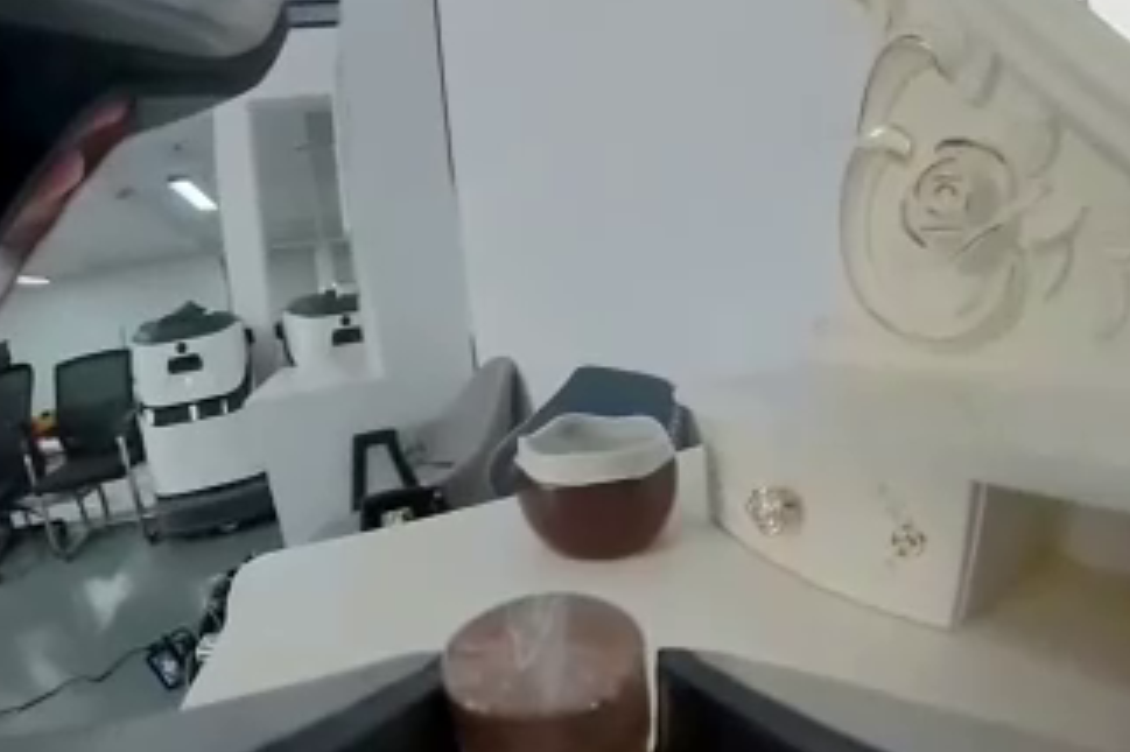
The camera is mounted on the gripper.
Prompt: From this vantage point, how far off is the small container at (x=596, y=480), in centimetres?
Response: Around 27.8 cm.

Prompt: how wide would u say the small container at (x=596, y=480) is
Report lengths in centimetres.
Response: About 8.6 cm, judging by the image.

